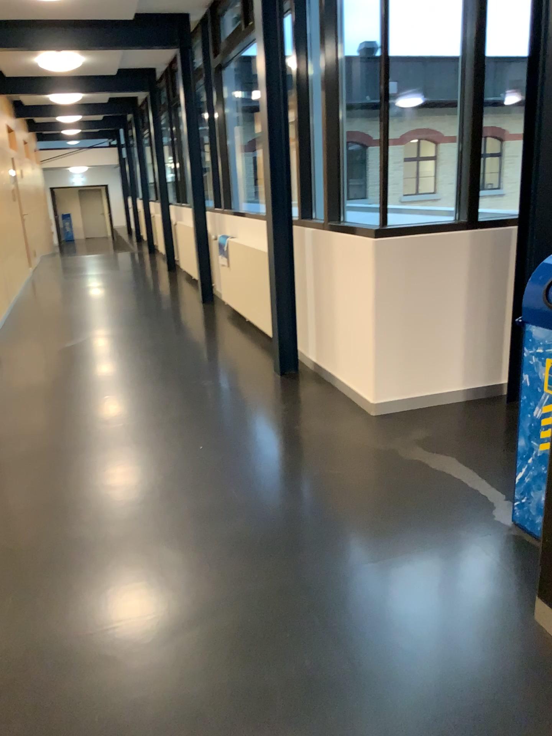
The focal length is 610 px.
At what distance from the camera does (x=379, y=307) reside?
3.53 metres

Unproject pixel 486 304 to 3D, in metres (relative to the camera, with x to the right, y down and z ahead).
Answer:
(1.30, -0.34, 3.76)

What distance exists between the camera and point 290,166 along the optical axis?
4.18 m

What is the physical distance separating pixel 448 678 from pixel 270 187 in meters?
3.35

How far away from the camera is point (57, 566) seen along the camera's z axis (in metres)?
2.38

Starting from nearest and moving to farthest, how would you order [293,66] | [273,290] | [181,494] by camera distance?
[181,494]
[293,66]
[273,290]

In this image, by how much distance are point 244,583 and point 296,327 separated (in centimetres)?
262

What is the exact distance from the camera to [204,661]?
1.86 metres

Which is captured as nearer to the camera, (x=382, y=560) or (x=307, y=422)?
(x=382, y=560)

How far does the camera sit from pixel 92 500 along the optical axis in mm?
2879

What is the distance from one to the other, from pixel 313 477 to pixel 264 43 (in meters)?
2.91

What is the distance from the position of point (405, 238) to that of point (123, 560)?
227 centimetres

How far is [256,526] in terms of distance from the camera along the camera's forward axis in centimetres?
259

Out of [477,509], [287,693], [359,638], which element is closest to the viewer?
[287,693]

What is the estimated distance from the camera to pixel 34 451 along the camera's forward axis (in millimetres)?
3482

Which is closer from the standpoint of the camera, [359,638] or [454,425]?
[359,638]

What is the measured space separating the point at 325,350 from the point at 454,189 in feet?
4.53

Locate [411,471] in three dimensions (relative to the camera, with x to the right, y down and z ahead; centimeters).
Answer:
(67, 55, 300)

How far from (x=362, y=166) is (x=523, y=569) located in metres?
3.18

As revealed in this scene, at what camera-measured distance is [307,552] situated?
2.39 m

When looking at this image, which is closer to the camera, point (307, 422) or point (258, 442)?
point (258, 442)

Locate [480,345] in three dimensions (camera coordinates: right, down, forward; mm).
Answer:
(1291, -94, 3828)

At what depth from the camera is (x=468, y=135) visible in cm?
344
